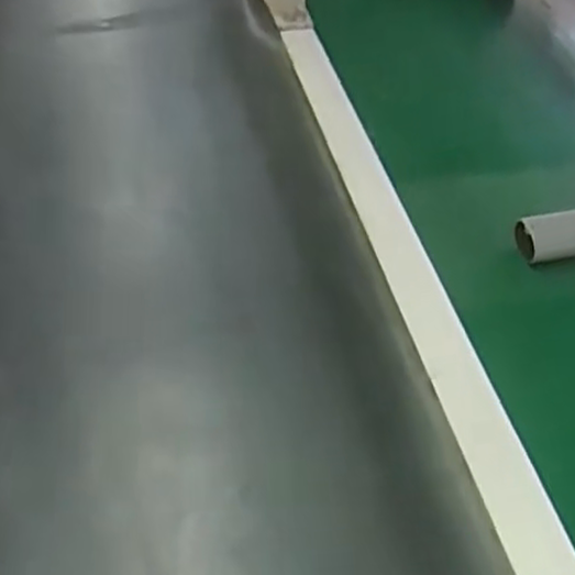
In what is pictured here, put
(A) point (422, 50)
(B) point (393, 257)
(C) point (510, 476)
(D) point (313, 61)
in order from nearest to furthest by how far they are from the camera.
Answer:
(C) point (510, 476)
(B) point (393, 257)
(D) point (313, 61)
(A) point (422, 50)

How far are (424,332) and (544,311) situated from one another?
0.341ft

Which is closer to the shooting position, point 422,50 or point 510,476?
point 510,476

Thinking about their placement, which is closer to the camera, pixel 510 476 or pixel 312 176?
pixel 510 476

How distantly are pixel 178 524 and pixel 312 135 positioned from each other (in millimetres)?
315

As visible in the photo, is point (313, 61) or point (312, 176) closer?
point (312, 176)

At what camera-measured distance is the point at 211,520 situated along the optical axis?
0.431m

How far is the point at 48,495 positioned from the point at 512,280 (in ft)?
1.085

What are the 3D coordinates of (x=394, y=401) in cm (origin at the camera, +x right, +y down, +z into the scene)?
(6.1, 6.6, 47.1)

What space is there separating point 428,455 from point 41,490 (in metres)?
0.212

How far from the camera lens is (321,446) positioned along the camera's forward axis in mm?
464

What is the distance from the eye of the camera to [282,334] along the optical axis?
54.4 centimetres

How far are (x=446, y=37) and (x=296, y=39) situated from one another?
0.238 meters

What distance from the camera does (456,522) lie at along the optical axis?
1.381ft

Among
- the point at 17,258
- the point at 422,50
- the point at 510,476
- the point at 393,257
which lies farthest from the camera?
the point at 422,50

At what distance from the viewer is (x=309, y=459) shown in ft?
1.508

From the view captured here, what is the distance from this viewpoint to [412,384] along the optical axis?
0.476 m

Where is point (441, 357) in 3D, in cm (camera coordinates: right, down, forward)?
(9.0, 4.1, 47.8)

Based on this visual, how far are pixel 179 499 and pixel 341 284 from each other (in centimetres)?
19.0

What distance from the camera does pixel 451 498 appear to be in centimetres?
43.0

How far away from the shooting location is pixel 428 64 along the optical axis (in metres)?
0.924

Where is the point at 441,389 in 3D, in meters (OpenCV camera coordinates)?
(0.089, 0.059, 0.473)

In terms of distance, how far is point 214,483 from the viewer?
435 millimetres
